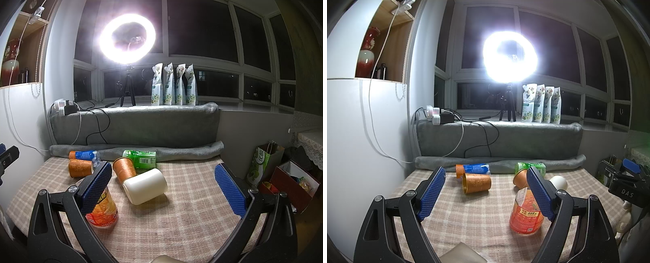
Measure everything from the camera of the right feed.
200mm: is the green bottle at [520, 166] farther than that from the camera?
yes
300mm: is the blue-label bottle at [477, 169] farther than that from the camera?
yes
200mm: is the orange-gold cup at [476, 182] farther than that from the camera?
yes
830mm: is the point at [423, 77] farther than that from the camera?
no
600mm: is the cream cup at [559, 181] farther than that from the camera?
no
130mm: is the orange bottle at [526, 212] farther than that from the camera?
yes
